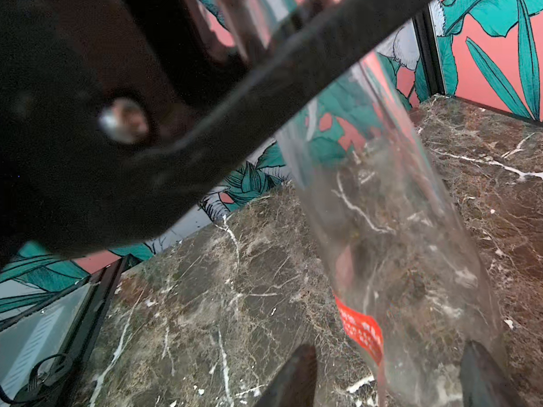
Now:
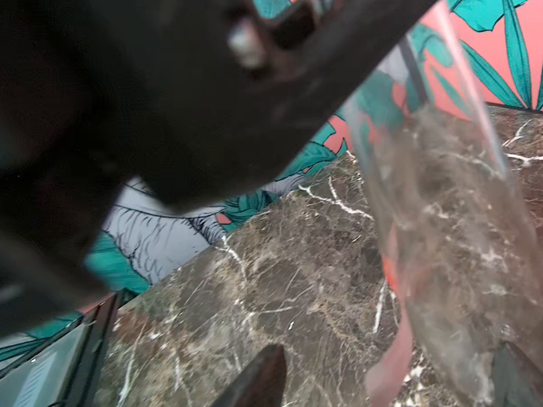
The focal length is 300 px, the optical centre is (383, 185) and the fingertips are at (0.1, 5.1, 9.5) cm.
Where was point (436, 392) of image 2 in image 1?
[394, 397]
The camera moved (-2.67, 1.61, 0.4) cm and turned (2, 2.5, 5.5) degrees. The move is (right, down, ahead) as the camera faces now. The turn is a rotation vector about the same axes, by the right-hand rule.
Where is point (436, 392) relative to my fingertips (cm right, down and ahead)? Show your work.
Same point in image 1: (394, 397)
Lens distortion: small
Without the rotation = (394, 397) rotated by (-2, -2.5, -5.5) degrees = (402, 411)
Disparity in x = 402 − 436 = -34 px
Pixels from centre = 402 − 383 = 19 px
Depth = (focal length × move right − pixels from centre × move ahead) ÷ disparity = (300 × (-2.67) − 19 × 0.4) ÷ (-34) = (-801 − 7.6) ÷ (-34) = -808.6 ÷ (-34) = 23.8 cm
Right of the camera ≈ 4.2 cm
Down from the camera ≈ 15.4 cm
Offset = (right, down, depth) − fingertips = (4.2, 15.4, 23.8) − (0.1, 5.1, 9.5) = (4.1, 10.3, 14.3) cm
Would the fingertips close on that exact spot? no
